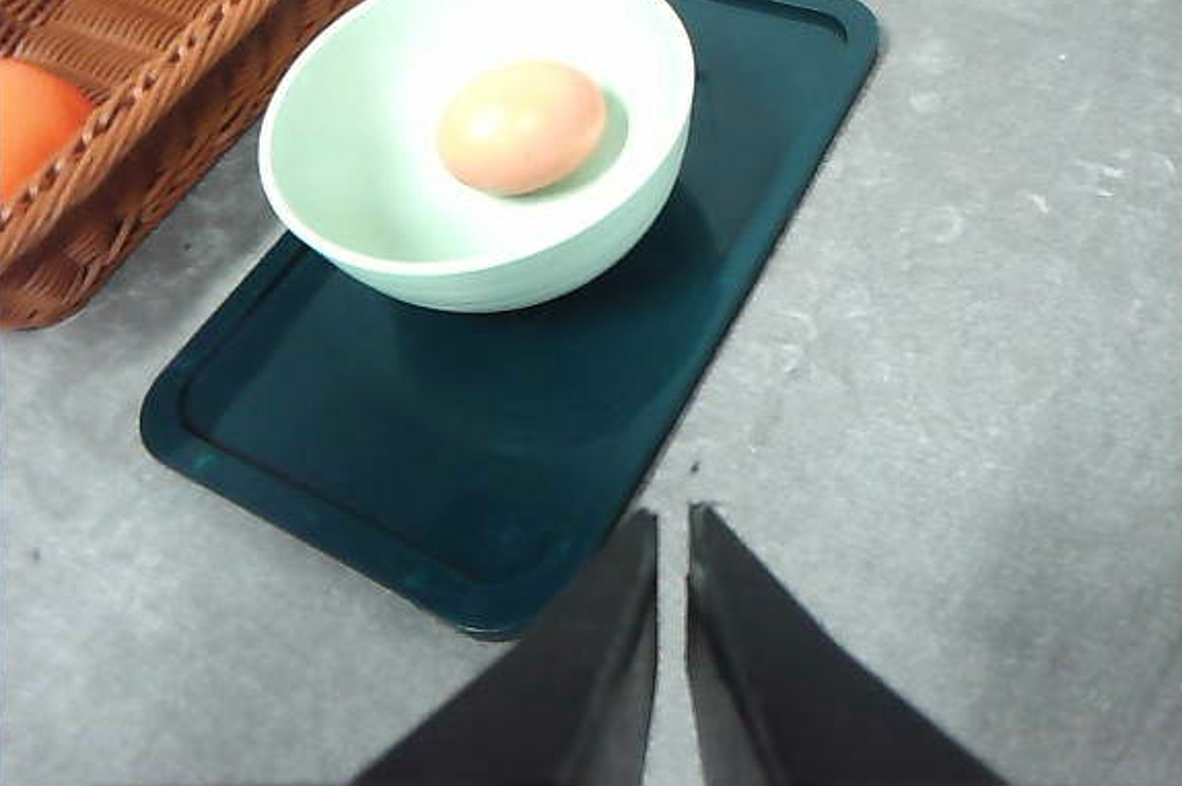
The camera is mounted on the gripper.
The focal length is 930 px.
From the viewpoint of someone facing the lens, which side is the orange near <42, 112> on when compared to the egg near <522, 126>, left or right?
right

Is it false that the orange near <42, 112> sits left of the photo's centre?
no

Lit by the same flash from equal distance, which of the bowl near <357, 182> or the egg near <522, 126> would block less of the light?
the egg

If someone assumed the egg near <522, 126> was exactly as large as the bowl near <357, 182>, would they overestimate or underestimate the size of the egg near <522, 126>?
overestimate

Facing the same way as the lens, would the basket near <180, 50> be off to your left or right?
left

